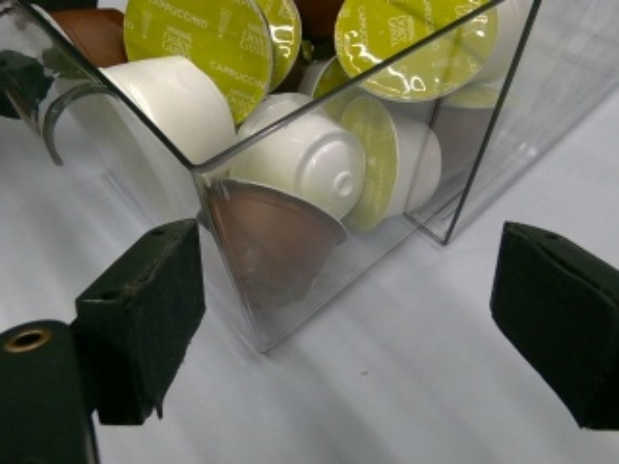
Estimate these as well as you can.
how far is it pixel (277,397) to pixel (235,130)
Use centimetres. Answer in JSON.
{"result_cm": 9.9}
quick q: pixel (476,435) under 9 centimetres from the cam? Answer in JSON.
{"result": false}
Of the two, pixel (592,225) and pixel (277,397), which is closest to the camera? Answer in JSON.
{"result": "pixel (277,397)"}
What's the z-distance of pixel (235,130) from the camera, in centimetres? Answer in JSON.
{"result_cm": 15.8}
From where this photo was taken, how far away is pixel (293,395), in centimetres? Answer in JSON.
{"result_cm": 15.1}
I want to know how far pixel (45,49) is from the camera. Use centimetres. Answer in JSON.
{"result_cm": 12.8}
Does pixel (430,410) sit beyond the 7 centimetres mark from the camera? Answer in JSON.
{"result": true}
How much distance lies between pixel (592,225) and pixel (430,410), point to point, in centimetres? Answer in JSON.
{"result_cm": 12.2}
